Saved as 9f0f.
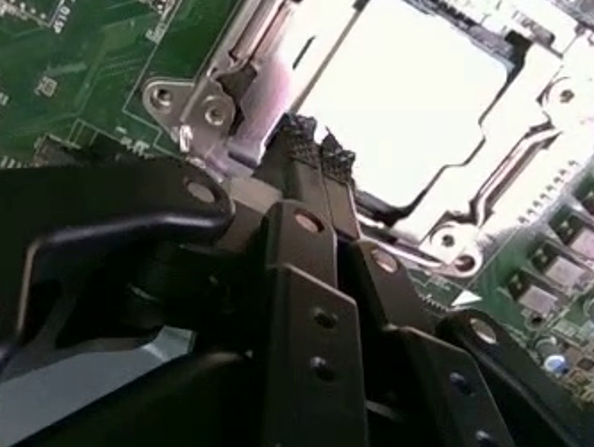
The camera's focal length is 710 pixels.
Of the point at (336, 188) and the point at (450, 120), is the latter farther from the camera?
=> yes
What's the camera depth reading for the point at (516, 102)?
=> 6.7 inches
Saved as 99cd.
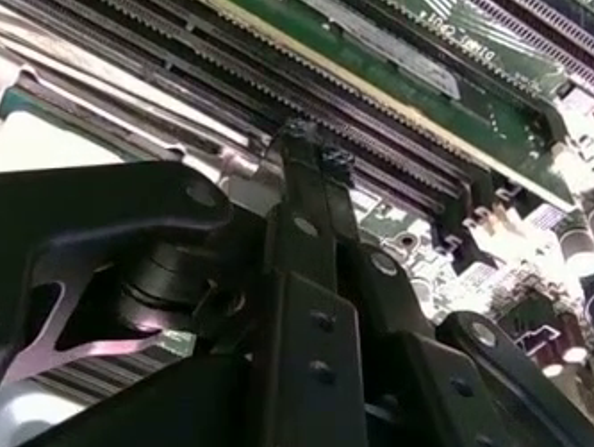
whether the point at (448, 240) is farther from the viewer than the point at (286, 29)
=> yes
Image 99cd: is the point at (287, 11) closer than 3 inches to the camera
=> no
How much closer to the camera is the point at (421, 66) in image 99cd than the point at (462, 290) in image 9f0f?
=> 3.0 inches
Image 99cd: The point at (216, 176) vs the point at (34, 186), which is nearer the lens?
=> the point at (34, 186)
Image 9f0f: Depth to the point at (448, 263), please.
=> 7.7 inches
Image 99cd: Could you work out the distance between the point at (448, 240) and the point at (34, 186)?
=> 3.8 inches
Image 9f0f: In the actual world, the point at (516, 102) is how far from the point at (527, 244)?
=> 1.8 inches
